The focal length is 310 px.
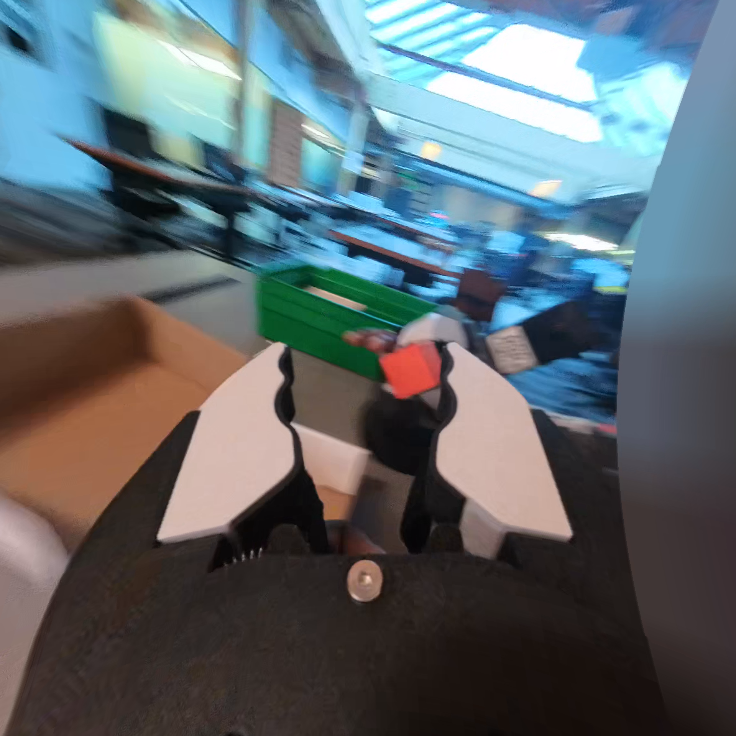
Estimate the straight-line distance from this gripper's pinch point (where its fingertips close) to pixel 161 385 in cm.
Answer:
19.7

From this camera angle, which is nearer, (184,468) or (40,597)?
(184,468)

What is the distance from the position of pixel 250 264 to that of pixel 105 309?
11.180 feet

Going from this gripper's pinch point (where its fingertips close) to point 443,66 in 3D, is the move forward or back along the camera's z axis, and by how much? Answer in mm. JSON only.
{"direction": "forward", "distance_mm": 4449}

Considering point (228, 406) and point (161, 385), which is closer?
point (228, 406)

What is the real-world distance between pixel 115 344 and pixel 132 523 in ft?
0.773

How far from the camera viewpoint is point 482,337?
30.4 cm

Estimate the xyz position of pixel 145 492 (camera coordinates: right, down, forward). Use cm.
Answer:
(-4.9, 2.7, 6.7)

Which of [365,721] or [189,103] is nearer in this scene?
[365,721]

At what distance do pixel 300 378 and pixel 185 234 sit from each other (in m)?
4.080

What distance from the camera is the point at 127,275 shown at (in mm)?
564

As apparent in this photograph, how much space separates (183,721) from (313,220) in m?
5.306

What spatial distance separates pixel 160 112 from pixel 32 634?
606.0 cm

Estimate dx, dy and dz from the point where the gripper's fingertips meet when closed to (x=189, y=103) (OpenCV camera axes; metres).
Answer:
(-2.605, -3.842, 4.356)

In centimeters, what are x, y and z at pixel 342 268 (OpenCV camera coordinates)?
(-31.8, -123.9, 384.7)

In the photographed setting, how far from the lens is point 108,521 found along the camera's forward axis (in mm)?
62

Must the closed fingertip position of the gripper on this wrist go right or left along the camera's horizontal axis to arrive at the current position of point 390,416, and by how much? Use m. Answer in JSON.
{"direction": "right", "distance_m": 0.029}

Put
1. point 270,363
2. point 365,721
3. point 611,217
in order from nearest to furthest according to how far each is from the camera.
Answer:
1. point 365,721
2. point 270,363
3. point 611,217

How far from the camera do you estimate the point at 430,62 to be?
4639 mm

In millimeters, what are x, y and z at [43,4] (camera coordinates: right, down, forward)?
(-3424, -3841, 3258)

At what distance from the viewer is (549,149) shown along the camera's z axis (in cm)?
429.5

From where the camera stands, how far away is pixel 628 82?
11.503 ft

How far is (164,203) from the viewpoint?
8.225ft

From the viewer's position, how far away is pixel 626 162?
408.9 cm

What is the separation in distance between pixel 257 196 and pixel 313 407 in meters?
3.075

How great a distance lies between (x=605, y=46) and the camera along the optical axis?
302.8 centimetres

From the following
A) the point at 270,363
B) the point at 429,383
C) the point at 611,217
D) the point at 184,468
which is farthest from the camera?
the point at 611,217
